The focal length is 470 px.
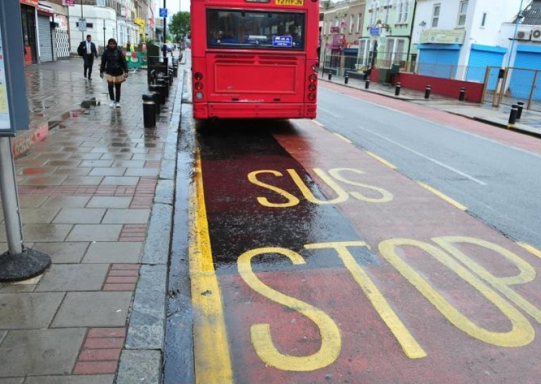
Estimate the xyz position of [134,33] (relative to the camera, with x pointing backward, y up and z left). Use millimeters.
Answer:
(-76188, 25844, 22097)

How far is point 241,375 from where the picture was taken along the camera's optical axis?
2984mm

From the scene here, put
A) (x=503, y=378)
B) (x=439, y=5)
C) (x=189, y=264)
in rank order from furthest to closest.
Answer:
1. (x=439, y=5)
2. (x=189, y=264)
3. (x=503, y=378)

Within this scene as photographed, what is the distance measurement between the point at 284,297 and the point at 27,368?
195 cm

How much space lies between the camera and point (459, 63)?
3180cm

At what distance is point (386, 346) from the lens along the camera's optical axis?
3311 mm

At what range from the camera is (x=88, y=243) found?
4496 millimetres

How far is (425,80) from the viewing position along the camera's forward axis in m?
30.2

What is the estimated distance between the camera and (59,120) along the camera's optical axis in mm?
11008

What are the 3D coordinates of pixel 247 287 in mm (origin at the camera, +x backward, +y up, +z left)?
(-4062, -832, 203)

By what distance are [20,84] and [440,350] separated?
366cm

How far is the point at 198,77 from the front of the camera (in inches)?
407

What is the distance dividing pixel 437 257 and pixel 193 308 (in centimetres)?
256

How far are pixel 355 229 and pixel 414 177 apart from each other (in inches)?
121

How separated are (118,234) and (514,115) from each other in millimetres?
16310

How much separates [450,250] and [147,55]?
22446mm

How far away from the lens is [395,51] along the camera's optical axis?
40.2 metres

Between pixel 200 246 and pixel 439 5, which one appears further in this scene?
pixel 439 5

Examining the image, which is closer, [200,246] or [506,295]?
[506,295]

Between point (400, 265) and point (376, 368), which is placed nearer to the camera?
point (376, 368)

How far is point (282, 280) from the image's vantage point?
4.21m

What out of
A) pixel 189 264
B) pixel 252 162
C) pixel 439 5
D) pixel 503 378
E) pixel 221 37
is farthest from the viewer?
pixel 439 5

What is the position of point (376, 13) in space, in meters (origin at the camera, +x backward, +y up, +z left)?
(-43.25, 16.55, -9.79)
